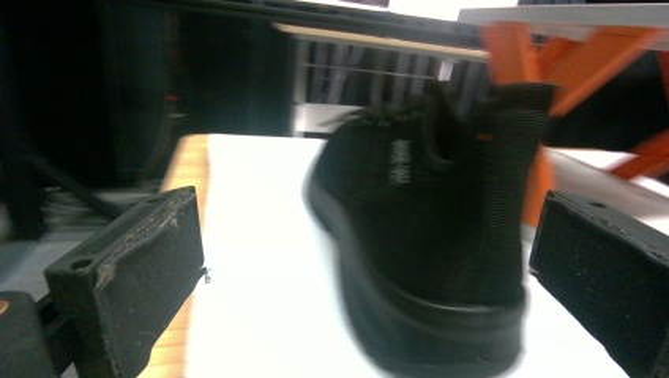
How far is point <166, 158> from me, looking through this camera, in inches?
Its depth is about 57in.
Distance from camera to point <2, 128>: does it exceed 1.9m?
no
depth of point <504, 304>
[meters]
Roughly 0.13m.
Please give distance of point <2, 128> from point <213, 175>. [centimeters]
roughly 109cm
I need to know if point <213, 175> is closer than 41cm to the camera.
yes
